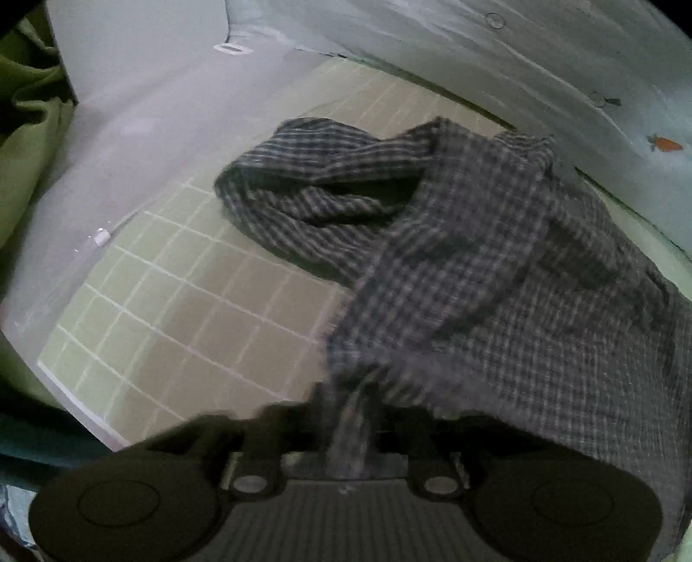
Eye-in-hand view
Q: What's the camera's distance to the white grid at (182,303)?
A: ~22.4 cm
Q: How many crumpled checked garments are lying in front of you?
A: One
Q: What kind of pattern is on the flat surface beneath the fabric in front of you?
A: A grid of pale lines
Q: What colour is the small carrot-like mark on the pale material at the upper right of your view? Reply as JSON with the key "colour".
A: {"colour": "orange"}
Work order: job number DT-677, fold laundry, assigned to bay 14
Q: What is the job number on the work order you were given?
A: The job number is DT-677.
